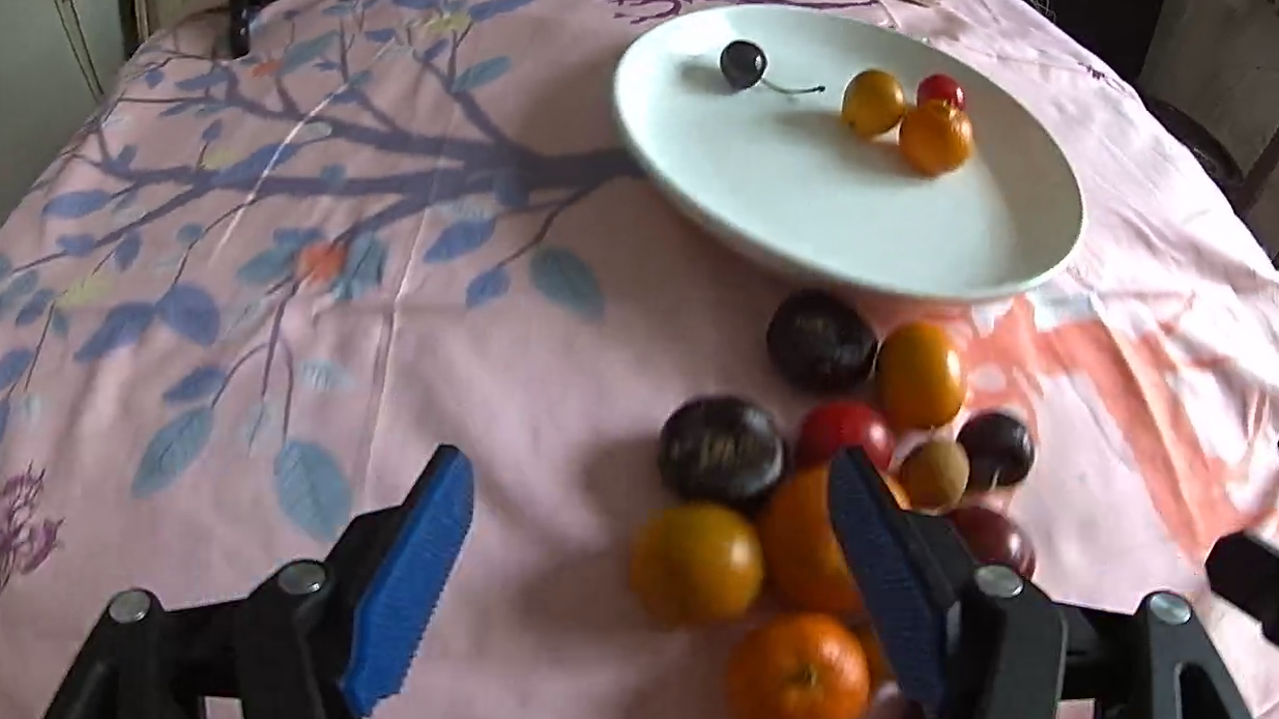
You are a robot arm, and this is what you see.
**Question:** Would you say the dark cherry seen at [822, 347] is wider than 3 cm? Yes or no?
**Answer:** yes

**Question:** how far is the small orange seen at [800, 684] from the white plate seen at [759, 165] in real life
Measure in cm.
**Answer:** 23.7

